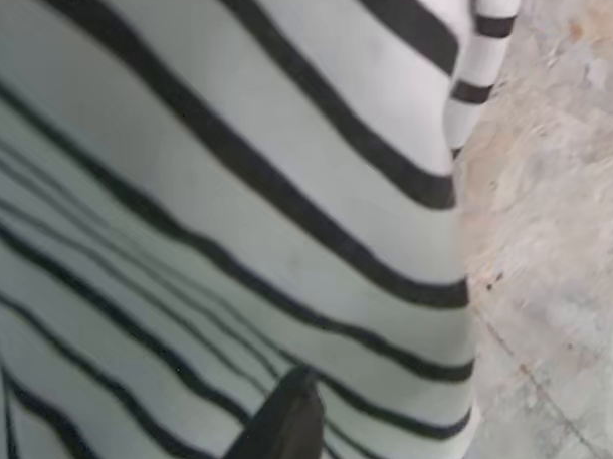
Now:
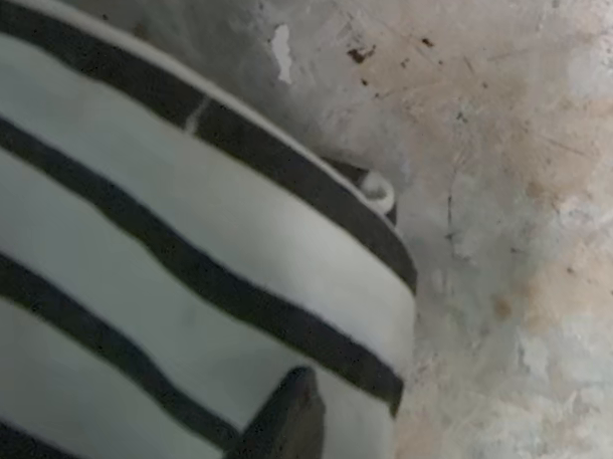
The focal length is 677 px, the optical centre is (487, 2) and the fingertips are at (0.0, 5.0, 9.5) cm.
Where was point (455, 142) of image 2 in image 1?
out of view
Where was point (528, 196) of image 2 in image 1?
out of view
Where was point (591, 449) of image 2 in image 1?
out of view
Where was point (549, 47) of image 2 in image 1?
out of view
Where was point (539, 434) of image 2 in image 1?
[591, 143]
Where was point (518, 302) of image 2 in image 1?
[589, 26]
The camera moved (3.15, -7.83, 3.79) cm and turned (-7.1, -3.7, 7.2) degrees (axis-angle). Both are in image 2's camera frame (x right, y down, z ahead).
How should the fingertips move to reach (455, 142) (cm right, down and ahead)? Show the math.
Match in image 1: out of view, so can't triangulate
Depth ≈ 13.5 cm
Right of the camera ≈ -0.6 cm
Down from the camera ≈ 2.6 cm
From the fingertips = (right, down, depth) − fingertips = (-0.6, 2.6, 13.5) − (0.0, 5.0, 9.5) = (-0.6, -2.4, 4.0) cm
Between the fingers? no
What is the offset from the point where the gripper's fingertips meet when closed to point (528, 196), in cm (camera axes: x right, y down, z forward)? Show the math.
Match in image 1: out of view, so can't triangulate
Depth ≈ 13.4 cm
Right of the camera ≈ 0.8 cm
Down from the camera ≈ 3.6 cm
From the fingertips = (right, down, depth) − fingertips = (0.8, 3.6, 13.4) − (0.0, 5.0, 9.5) = (0.8, -1.4, 3.9) cm
Between the fingers? no
